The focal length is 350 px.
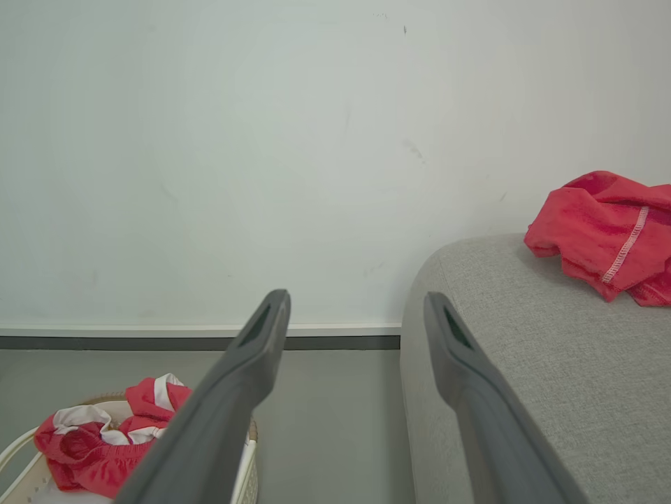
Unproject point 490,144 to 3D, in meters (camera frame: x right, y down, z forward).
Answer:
(0.251, -0.175, 0.549)

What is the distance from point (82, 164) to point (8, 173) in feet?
0.503

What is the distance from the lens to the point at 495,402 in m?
0.065

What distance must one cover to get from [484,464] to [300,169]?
1.876 ft

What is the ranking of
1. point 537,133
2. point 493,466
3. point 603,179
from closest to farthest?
1. point 493,466
2. point 603,179
3. point 537,133

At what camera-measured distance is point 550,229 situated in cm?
33.6

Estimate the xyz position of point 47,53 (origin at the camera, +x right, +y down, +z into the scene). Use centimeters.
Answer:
(-43.7, -30.0, 54.1)

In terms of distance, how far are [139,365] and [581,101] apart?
3.263 ft

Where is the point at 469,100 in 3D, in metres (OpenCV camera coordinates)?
(0.204, -0.233, 0.523)

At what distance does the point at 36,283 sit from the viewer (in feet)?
2.454

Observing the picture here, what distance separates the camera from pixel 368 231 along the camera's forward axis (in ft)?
2.088

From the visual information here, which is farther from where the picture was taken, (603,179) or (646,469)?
(603,179)

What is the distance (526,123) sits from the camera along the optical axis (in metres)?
0.530

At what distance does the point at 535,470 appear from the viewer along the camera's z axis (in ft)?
0.169

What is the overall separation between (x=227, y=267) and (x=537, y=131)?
60.7 cm

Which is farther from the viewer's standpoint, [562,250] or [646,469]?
[562,250]

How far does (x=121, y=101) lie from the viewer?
56.6cm

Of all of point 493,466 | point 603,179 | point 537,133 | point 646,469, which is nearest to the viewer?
point 493,466

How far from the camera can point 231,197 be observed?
627 millimetres

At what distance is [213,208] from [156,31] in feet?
0.887

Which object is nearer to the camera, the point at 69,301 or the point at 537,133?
the point at 537,133

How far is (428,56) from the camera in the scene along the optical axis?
50.2 centimetres

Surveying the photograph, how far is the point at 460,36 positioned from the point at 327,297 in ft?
1.643
